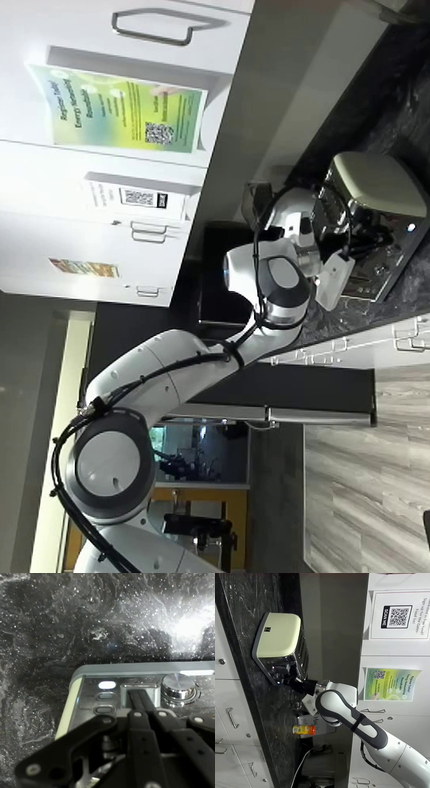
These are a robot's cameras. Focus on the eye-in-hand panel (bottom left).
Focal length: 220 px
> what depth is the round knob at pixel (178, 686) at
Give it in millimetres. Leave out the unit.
190
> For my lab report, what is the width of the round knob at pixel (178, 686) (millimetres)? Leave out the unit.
28
